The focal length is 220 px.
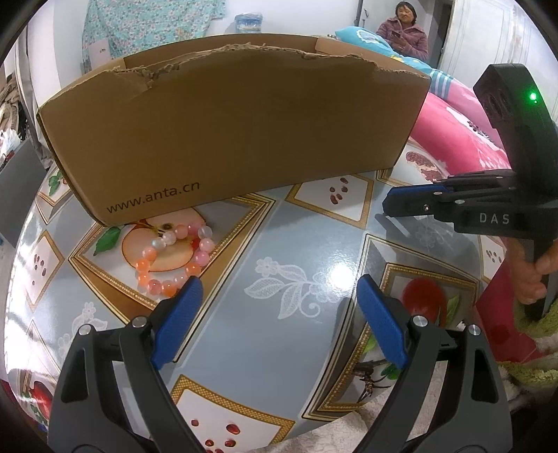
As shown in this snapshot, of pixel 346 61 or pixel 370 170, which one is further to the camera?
pixel 370 170

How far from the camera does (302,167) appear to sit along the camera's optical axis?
16.8cm

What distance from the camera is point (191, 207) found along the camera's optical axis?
15.8 centimetres

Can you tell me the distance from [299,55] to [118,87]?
0.099 m

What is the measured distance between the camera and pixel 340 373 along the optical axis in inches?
3.81

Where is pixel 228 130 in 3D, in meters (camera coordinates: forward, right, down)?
(0.119, -0.030, -0.058)

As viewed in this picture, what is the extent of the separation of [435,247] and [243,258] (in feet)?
0.526

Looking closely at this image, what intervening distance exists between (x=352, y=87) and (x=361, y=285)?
127mm

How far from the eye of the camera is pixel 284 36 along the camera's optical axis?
228mm

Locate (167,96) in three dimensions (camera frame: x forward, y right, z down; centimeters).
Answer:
(8.6, -5.8, -6.7)

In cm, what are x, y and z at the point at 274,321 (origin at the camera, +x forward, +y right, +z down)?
(11.4, -0.3, 5.4)

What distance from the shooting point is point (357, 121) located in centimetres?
14.4

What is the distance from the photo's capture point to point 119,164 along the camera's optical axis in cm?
10.3

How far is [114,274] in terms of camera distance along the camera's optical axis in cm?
11.8

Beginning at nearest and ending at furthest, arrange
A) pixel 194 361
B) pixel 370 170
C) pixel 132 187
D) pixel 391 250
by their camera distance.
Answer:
1. pixel 194 361
2. pixel 132 187
3. pixel 391 250
4. pixel 370 170

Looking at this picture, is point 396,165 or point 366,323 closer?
point 366,323

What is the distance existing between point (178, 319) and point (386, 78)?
0.649ft

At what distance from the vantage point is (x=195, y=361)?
0.311 feet

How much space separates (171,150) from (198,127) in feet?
0.073

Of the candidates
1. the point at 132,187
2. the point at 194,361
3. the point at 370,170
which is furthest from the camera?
the point at 370,170

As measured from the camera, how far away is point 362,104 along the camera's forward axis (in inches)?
5.16

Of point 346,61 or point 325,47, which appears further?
point 325,47

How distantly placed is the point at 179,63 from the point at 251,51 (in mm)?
37
